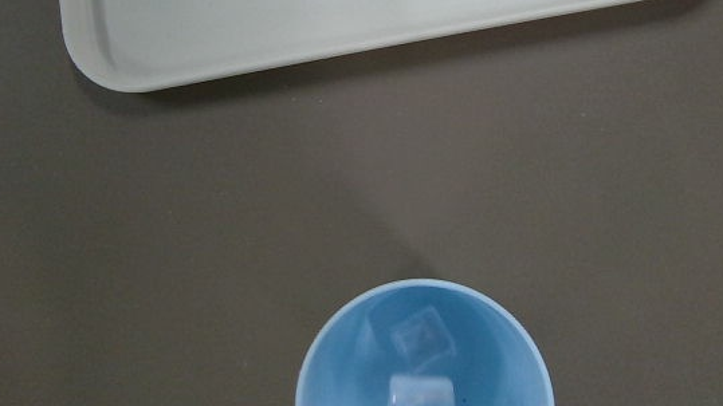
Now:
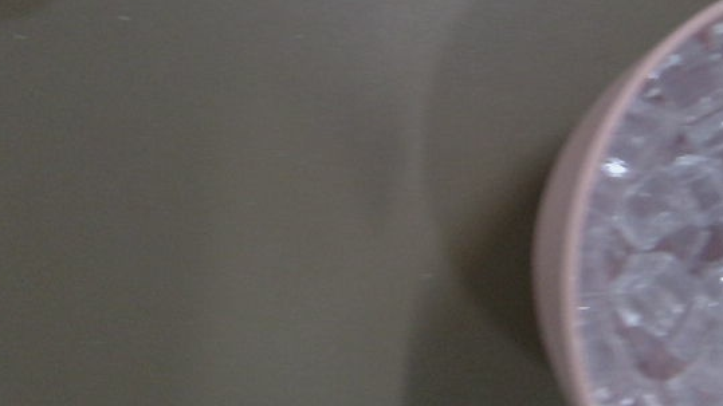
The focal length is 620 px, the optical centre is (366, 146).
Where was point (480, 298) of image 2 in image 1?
out of view
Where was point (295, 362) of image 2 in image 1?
out of view
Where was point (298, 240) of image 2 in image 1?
out of view
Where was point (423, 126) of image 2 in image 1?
out of view
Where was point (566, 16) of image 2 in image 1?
out of view
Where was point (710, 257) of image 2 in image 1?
out of view
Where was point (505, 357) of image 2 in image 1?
out of view
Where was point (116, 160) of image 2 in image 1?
out of view
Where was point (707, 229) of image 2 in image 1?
out of view
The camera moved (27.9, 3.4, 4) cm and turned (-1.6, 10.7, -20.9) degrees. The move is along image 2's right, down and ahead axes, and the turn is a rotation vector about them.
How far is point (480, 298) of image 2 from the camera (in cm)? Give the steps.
Same point in image 1: out of view, so can't triangulate
Estimated depth ~ 28.0 cm
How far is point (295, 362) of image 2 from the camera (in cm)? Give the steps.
Same point in image 1: out of view, so can't triangulate
Estimated depth ~ 26.6 cm
